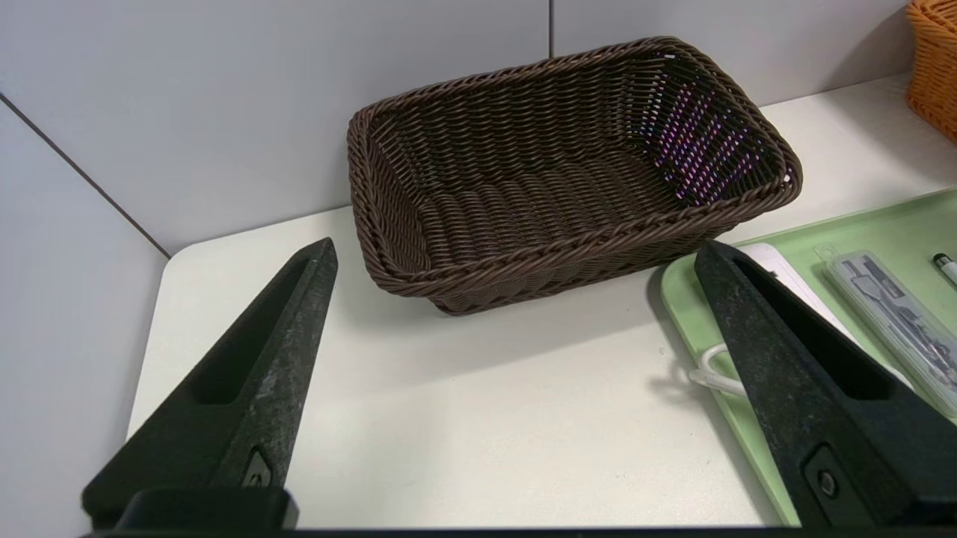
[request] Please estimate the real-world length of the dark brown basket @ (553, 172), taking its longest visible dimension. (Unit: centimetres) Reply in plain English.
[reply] I'd say 29.7 centimetres.
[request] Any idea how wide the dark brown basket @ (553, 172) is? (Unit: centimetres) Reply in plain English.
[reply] Just about 19.1 centimetres.
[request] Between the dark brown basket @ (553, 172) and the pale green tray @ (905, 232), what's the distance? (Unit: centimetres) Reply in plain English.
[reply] 28.8 centimetres or so.
